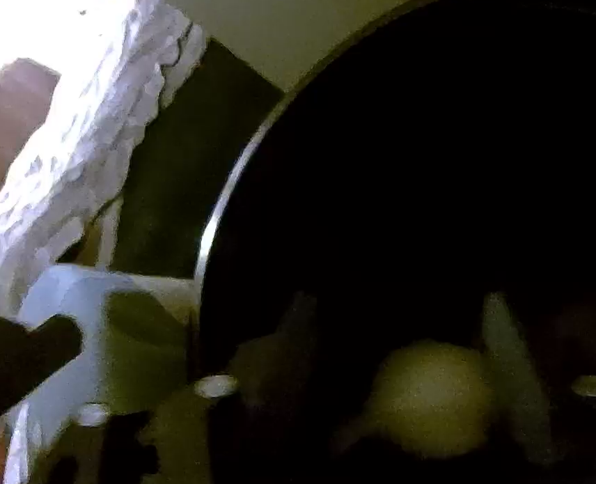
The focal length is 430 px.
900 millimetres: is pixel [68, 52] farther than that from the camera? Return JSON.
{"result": true}
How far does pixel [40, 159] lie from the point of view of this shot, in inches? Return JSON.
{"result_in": 77.5}
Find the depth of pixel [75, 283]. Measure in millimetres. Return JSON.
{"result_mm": 258}
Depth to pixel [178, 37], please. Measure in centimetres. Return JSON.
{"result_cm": 81.1}
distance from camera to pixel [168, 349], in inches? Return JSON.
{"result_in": 9.1}
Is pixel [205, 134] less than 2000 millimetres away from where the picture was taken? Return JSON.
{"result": true}
